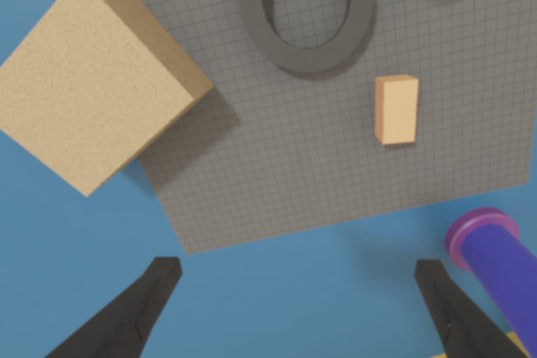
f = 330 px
Query: I'm aiming for the block at [395, 108]: left or right from here?
Result: Right
Query: how much do i slide the jaws over and up or down so they're lined up on the box at [95, 83]
Result: Left 16.3 centimeters / up 3.8 centimeters
Query: How far from the tips of my gripper is the spot at [193, 187]?
Result: ~30.7 centimeters
Query: What lateral offset separates the spot at [237, 119] from the gripper's fingertips?
Result: Left 7.5 centimeters
Query: How far above or below the gripper's pointing line is the block at [395, 108] in the wrist camera image?
Result: Up 1.0 centimeters
Query: Given the wrist camera frame, should the end effector be moved up or down to point directly at the spot at [301, 15]?
Result: Up
